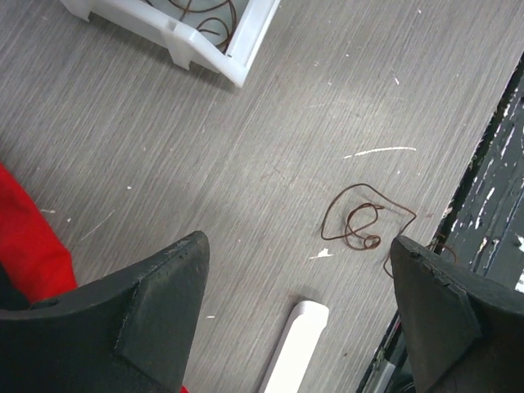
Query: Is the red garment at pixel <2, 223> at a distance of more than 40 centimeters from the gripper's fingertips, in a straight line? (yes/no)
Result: No
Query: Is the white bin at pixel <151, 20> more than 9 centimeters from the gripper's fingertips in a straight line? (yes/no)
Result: Yes
